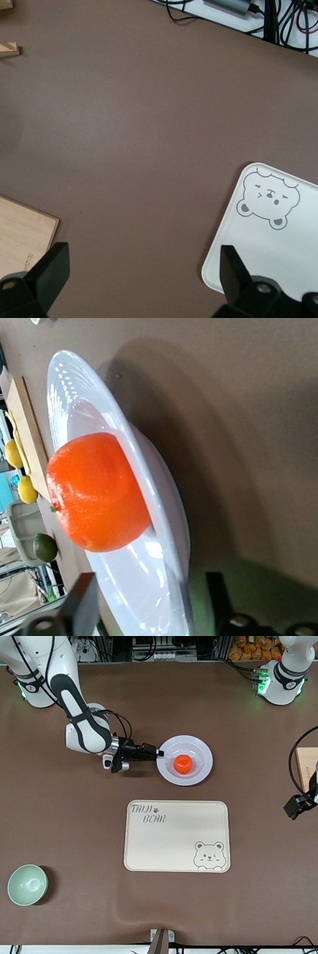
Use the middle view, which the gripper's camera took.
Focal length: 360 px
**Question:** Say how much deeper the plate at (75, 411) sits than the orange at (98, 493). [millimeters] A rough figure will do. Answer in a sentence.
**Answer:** The plate at (75, 411) sits 53 millimeters further back.

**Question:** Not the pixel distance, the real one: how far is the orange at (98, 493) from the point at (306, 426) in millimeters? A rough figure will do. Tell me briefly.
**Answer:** About 118 millimeters.

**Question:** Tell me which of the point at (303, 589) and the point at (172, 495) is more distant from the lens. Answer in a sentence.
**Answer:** The point at (172, 495) lies farther out.

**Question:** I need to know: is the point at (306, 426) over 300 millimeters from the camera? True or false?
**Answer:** false

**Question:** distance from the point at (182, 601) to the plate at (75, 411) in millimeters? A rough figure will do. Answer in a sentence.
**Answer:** The distance is about 156 millimeters.

